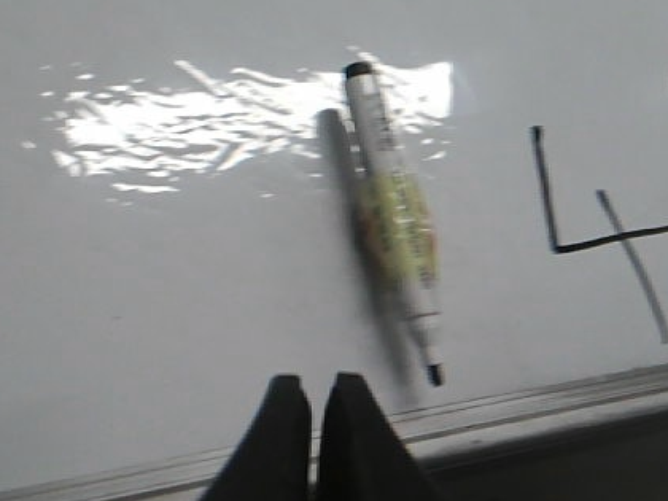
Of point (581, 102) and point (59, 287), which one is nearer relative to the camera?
point (59, 287)

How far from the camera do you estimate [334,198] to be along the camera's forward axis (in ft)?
1.037

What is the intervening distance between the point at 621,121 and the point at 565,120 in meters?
0.030

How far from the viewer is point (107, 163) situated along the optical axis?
29.2cm

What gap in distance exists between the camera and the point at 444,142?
338 mm

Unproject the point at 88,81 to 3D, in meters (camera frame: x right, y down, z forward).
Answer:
(-0.094, -0.065, 0.297)

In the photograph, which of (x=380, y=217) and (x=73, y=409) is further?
(x=380, y=217)

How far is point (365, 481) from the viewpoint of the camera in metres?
0.085

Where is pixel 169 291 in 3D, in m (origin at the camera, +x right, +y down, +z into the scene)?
(-0.060, 0.015, 0.287)

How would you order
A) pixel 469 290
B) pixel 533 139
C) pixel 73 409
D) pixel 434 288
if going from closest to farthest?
pixel 73 409
pixel 434 288
pixel 469 290
pixel 533 139

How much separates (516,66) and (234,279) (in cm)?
16.8

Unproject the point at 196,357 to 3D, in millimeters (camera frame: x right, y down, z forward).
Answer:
(-50, 38, 284)

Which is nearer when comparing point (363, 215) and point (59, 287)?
point (59, 287)

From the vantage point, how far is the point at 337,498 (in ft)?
0.292

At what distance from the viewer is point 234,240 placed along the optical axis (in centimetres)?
29.9

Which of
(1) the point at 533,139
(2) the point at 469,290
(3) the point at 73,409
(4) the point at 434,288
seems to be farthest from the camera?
(1) the point at 533,139

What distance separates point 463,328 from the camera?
1.044 ft

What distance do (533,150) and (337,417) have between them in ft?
0.901

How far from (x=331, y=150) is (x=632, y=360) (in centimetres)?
15.3

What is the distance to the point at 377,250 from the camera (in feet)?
0.983

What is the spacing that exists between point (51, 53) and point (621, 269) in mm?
253

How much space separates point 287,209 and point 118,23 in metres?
0.100

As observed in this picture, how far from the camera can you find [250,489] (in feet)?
0.270
